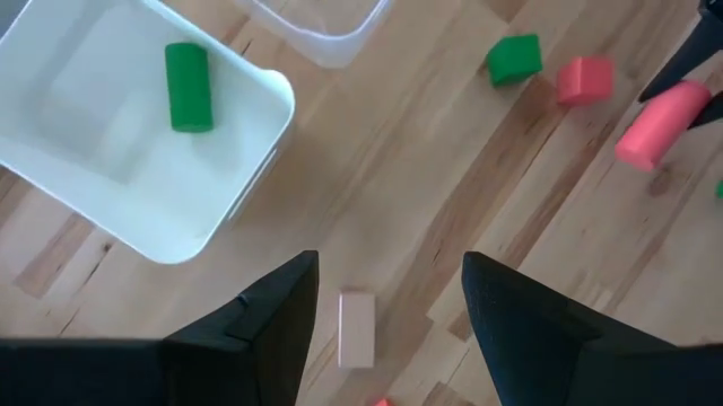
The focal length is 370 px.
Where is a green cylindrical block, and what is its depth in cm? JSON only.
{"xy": [186, 56], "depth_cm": 26.9}
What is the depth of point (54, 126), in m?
0.287
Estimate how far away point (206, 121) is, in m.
0.278
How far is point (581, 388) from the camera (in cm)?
6.0
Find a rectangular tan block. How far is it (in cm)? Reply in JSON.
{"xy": [355, 300], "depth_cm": 30.5}
